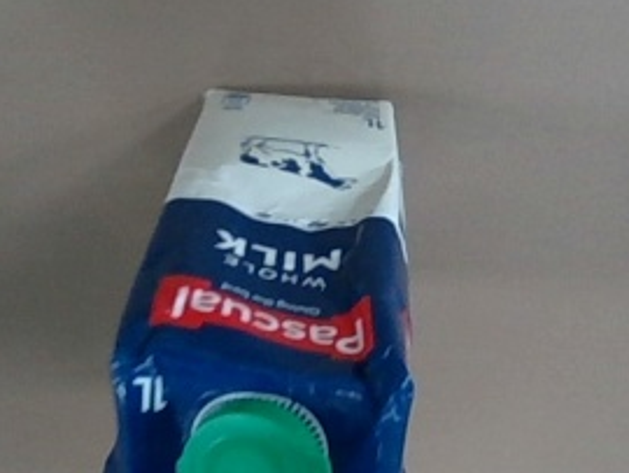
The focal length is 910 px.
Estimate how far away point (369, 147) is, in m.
0.32
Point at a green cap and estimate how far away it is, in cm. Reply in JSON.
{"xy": [252, 467], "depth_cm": 20.1}
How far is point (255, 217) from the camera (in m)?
0.27
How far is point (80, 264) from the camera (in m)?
0.40
